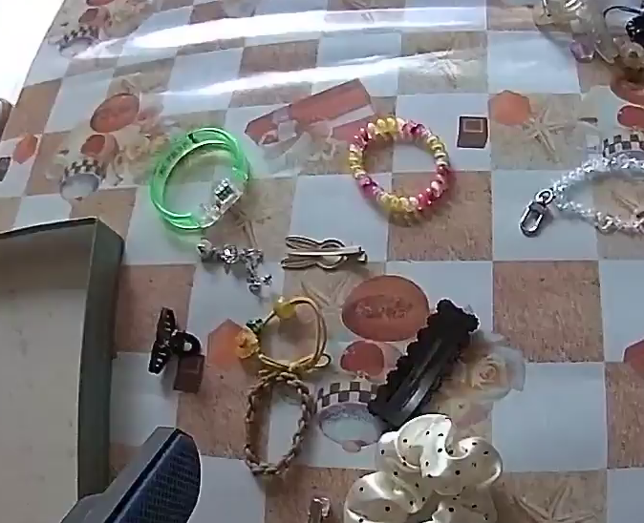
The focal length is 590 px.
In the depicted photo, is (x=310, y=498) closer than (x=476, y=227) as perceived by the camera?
Yes

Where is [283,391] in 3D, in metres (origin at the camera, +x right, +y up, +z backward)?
(-0.025, -0.079, -0.355)

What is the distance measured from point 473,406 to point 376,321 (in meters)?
0.078

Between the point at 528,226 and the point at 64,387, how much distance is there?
1.118ft

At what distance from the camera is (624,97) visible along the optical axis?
0.366m

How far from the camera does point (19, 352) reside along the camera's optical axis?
0.415 m

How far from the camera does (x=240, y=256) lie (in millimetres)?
396

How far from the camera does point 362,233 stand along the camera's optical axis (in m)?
0.379

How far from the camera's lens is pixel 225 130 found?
0.437 metres

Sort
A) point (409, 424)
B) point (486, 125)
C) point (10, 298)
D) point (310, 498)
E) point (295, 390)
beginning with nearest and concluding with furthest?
1. point (409, 424)
2. point (310, 498)
3. point (295, 390)
4. point (486, 125)
5. point (10, 298)

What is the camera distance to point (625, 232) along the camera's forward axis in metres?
0.332

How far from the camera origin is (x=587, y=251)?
13.20 inches

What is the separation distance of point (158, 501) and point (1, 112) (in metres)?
0.824

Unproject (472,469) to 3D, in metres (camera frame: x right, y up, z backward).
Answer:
(0.069, -0.100, -0.264)

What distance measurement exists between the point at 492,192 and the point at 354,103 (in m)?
0.124

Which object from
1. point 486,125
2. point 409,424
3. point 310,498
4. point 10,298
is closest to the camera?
point 409,424

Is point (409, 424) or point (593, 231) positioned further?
point (593, 231)

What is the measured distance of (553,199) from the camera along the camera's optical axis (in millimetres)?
347

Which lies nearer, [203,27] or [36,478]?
[36,478]

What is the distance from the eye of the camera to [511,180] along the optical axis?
365 mm

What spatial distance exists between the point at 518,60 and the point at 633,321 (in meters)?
0.209

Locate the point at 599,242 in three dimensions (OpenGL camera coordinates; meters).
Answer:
(0.171, 0.012, -0.335)

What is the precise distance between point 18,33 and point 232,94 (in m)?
1.548
